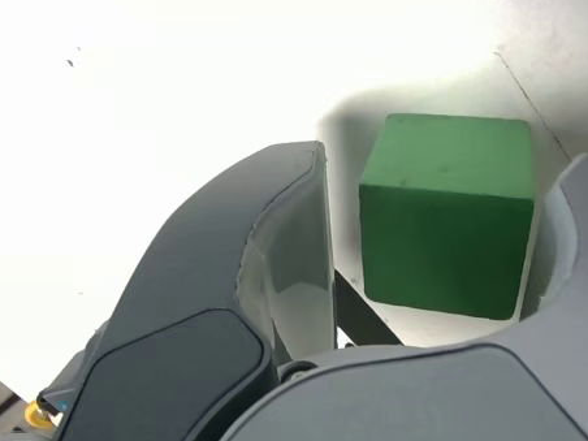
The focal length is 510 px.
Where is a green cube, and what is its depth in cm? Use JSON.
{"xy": [446, 246], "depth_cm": 12.4}
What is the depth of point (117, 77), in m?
0.177
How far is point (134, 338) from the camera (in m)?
0.072
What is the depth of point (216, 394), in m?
0.064
